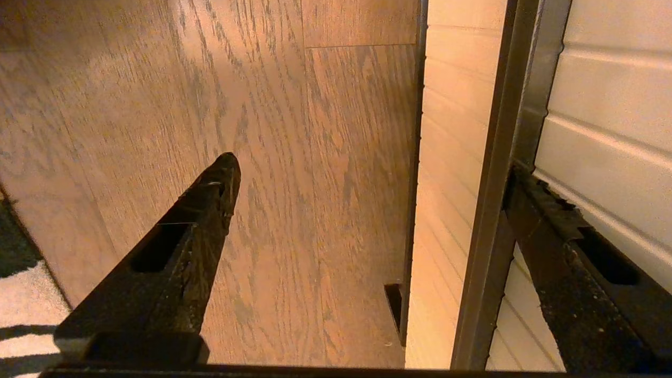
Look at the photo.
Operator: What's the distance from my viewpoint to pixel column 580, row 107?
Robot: 4.2 in
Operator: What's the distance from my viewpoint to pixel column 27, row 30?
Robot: 12.7 in
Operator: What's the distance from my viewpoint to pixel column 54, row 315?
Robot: 18.1 in
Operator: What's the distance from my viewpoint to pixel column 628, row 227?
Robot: 3.7 in
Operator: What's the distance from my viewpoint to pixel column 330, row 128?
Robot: 15.6 in
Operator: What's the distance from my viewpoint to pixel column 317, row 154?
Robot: 16.1 in
